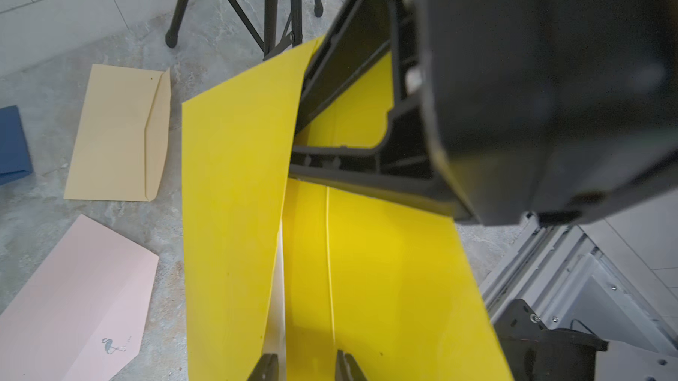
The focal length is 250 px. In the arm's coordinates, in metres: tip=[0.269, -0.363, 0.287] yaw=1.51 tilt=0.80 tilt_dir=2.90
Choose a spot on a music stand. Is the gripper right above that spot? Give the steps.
Music stand: at (271, 24)
Going straight down, the gripper lands at: (303, 358)
Error right in the image ≈ -0.022 m
Error up in the image ≈ 0.393 m
Image right, in the arm's axes = (cos(yaw), sin(yaw)) = (cos(1.51), sin(1.51)) = (0.061, 0.998)
Image up, in the arm's axes = (-sin(yaw), cos(yaw)) = (-0.998, 0.061)
Move = error right × image right + error up × image up = -0.022 × (0.061, 0.998) + 0.393 × (-0.998, 0.061) = (-0.394, 0.002) m
Goal = tip + move = (0.269, -0.363) + (-0.394, 0.002) = (-0.125, -0.361) m
Distance to move = √((-0.394)² + 0.002²) = 0.394 m
Lined up (within 0.02 m)? 0.394 ≥ 0.02, so no
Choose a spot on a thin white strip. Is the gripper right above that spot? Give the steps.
Thin white strip: at (280, 289)
Going straight down, the gripper lands at: (303, 358)
Error right in the image ≈ -0.011 m
Error up in the image ≈ 0.026 m
Image right, in the arm's axes = (cos(yaw), sin(yaw)) = (cos(1.51), sin(1.51)) = (0.061, 0.998)
Image up, in the arm's axes = (-sin(yaw), cos(yaw)) = (-0.998, 0.061)
Move = error right × image right + error up × image up = -0.011 × (0.061, 0.998) + 0.026 × (-0.998, 0.061) = (-0.027, -0.009) m
Goal = tip + move = (0.269, -0.363) + (-0.027, -0.009) = (0.242, -0.372) m
Distance to move = √((-0.027)² + (-0.009)²) = 0.028 m
Lined up (within 0.02 m)? 0.028 ≥ 0.02, so no
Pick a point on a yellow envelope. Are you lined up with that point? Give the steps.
Yellow envelope: at (406, 296)
Going straight down, the gripper lands at: (303, 358)
Error right in the image ≈ 0.033 m
Error up in the image ≈ 0.022 m
Image right, in the arm's axes = (cos(yaw), sin(yaw)) = (cos(1.51), sin(1.51)) = (0.061, 0.998)
Image up, in the arm's axes = (-sin(yaw), cos(yaw)) = (-0.998, 0.061)
Move = error right × image right + error up × image up = 0.033 × (0.061, 0.998) + 0.022 × (-0.998, 0.061) = (-0.020, 0.034) m
Goal = tip + move = (0.269, -0.363) + (-0.020, 0.034) = (0.249, -0.329) m
Distance to move = √((-0.020)² + 0.034²) = 0.039 m
Lined up (within 0.02 m)? 0.039 ≥ 0.02, so no
